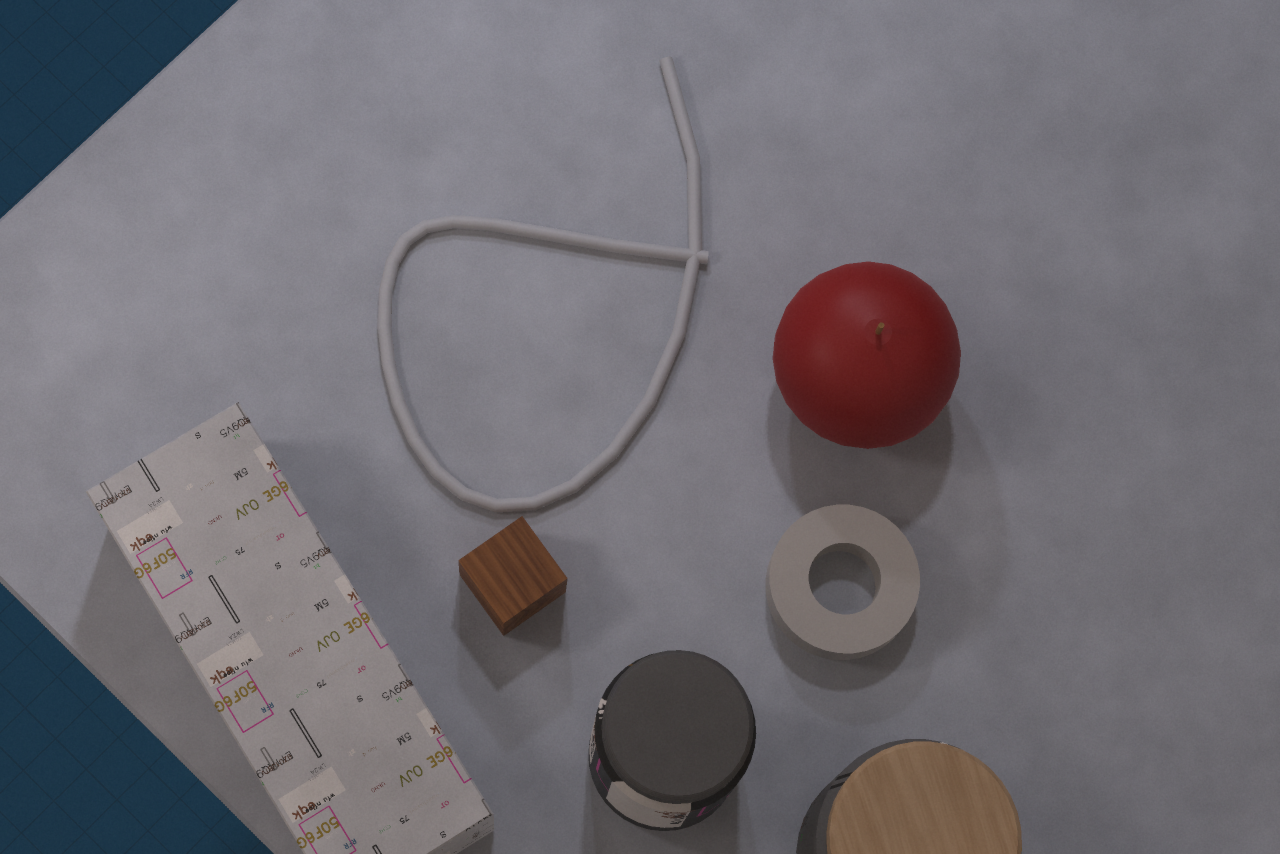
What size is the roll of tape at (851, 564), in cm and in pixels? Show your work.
Actual span ≈ 6.9 cm
Edges: (808, 652), (877, 513)
Span in the image = sqrt((877 - 808)^2 + (652 - 513)^2) = 155 px
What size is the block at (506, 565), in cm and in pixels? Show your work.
Actual span ≈ 3.8 cm
Edges: (488, 540), (538, 611)
Span in the image = sqrt((538 - 488)^2 + (611 - 540)^2) = 87 px
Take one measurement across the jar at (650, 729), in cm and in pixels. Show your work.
Actual span ≈ 6.4 cm
Edges: (599, 704), (742, 776)
Span in the image = sqrt((742 - 599)^2 + (776 - 704)^2) = 160 px
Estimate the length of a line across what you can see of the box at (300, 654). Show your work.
Actual span ≈ 7.3 cm
Edges: (216, 706), (368, 612)
Span in the image = sqrt((368 - 216)^2 + (706 - 612)^2) = 179 px
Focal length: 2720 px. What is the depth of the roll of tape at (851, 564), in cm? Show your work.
Distance from the camera = focal length * actual span / span in the image = 2720 * 6.9 / 155 = 121.1 cm
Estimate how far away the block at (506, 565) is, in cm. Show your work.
Distance from the camera = focal length * actual span / span in the image = 2720 * 3.8 / 87 = 118.8 cm
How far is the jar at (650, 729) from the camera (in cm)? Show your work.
Distance from the camera = focal length * actual span / span in the image = 2720 * 6.4 / 160 = 108.8 cm
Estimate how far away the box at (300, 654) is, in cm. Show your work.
Distance from the camera = focal length * actual span / span in the image = 2720 * 7.3 / 179 = 110.9 cm
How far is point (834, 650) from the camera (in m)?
1.185
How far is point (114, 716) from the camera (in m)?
1.958
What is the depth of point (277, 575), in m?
1.128
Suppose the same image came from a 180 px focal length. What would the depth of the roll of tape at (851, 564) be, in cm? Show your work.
Distance from the camera = focal length * actual span / span in the image = 180 * 6.9 / 155 = 8.0 cm
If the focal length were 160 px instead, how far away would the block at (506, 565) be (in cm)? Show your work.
Distance from the camera = focal length * actual span / span in the image = 160 * 3.8 / 87 = 7.0 cm
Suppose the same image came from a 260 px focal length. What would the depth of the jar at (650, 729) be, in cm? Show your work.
Distance from the camera = focal length * actual span / span in the image = 260 * 6.4 / 160 = 10.4 cm
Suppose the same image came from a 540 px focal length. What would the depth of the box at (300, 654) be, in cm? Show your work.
Distance from the camera = focal length * actual span / span in the image = 540 * 7.3 / 179 = 22.0 cm
